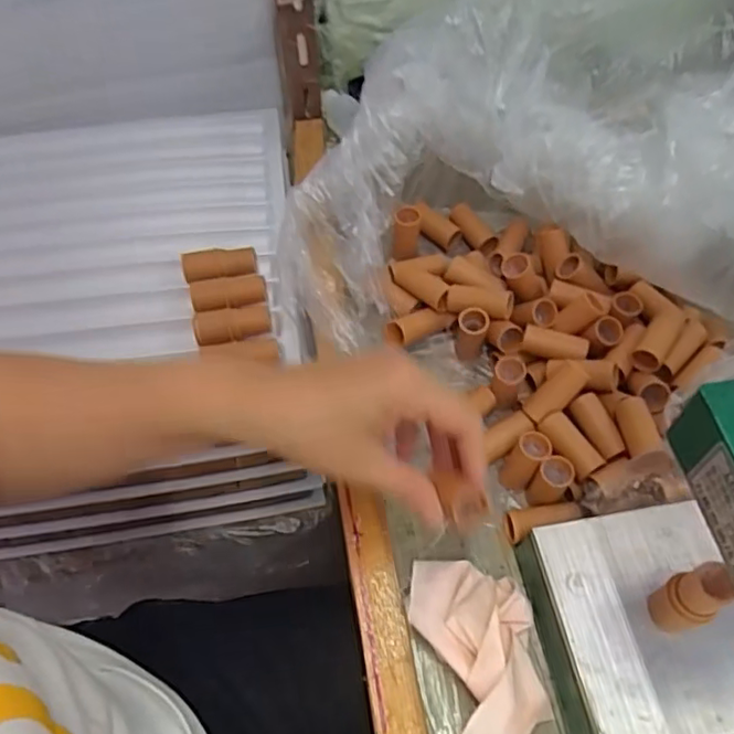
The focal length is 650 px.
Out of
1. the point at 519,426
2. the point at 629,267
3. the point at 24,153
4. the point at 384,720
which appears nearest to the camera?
the point at 384,720

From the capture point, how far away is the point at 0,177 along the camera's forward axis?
2.008 ft

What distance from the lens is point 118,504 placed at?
58.6 cm

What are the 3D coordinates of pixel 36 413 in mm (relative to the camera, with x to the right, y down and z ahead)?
(-182, 26, 357)

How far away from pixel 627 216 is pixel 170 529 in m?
0.50

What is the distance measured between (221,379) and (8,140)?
1.528 feet

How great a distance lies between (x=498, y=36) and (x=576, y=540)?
1.052ft

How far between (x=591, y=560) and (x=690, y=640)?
0.06 metres

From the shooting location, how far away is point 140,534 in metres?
0.64

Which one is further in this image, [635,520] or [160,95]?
[160,95]

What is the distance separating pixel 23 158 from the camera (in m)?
0.62

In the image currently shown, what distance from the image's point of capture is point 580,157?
458 mm

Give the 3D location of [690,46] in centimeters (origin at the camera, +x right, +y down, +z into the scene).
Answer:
(23.3, -23.0, 47.9)

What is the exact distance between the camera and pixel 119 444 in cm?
35.5

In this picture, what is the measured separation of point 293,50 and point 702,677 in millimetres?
555

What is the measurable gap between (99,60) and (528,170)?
0.44 meters

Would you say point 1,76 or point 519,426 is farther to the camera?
point 1,76

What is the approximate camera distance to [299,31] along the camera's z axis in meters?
0.56

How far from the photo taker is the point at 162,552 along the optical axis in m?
0.65

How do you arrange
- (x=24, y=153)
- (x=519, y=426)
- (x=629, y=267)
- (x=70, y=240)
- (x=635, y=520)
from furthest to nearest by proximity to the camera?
1. (x=24, y=153)
2. (x=70, y=240)
3. (x=629, y=267)
4. (x=519, y=426)
5. (x=635, y=520)

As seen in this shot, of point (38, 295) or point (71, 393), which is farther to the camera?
point (38, 295)

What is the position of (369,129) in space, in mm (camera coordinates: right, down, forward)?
(2, -172, 481)

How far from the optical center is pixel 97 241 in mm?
547
